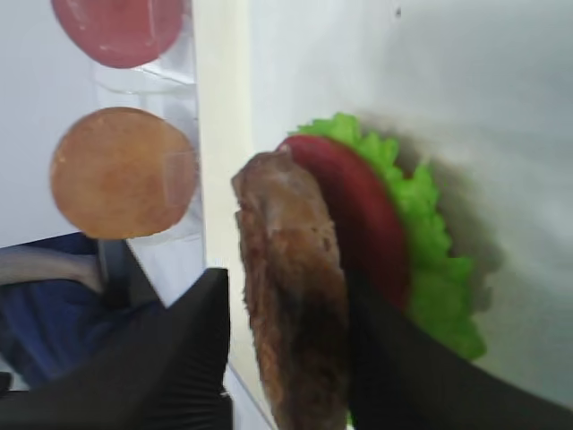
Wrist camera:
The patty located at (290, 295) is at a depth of 104 millimeters.
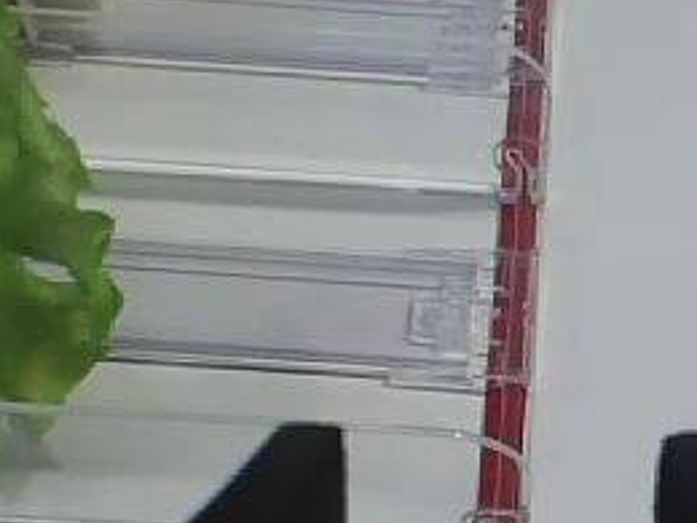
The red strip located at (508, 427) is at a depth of 316 millimeters.
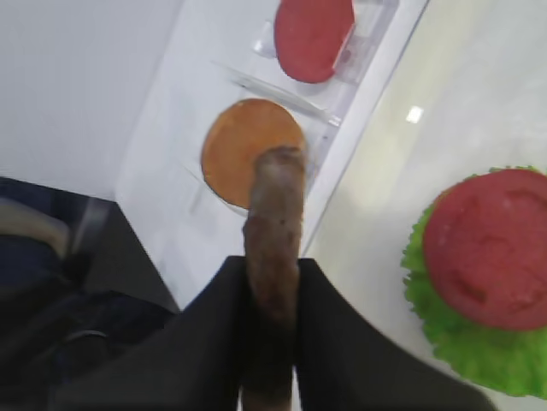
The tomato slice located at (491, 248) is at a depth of 219 millimeters.
